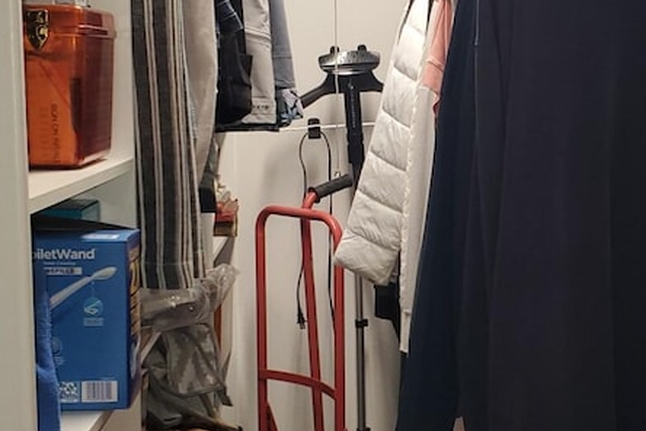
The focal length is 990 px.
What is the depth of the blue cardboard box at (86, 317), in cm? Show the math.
Opposite edges: (85, 224), (91, 412)
Real span ≈ 25.3 cm
Span in the image = √((91 - 85)² + (412 - 224)²) = 188 px
Distance = focal length · real span / span in the image = 990 · 25.3 / 188 = 133.2 cm
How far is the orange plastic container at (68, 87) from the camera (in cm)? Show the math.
Opposite edges: (68, 5), (68, 170)
Real span ≈ 21.5 cm
Span in the image = 170 - 5 = 165 px
Distance = focal length · real span / span in the image = 990 · 21.5 / 165 = 129.0 cm
